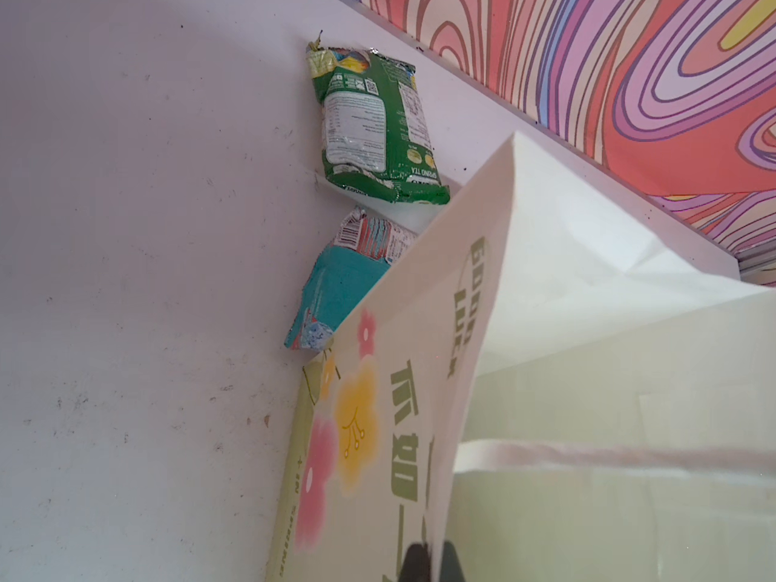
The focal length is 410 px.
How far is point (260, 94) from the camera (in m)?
0.352
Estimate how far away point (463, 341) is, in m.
0.094
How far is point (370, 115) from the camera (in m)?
0.356
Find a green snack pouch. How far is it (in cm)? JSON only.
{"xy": [376, 141], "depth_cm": 36.0}
